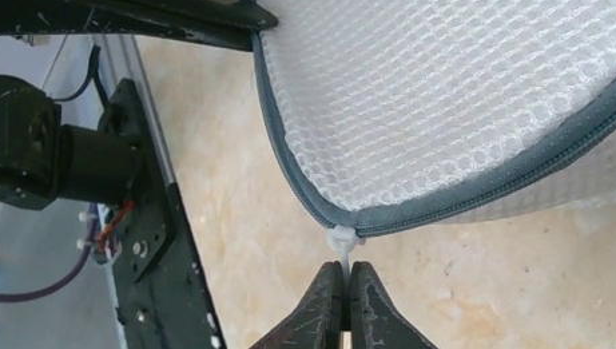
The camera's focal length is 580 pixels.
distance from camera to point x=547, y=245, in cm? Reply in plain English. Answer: Measured from the camera, point x=547, y=245 is 22.8 centimeters away.
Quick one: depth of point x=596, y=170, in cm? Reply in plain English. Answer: The camera is separated from point x=596, y=170 by 12.3 centimeters.
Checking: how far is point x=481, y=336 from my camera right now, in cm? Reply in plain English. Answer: The camera is separated from point x=481, y=336 by 24.4 centimeters.
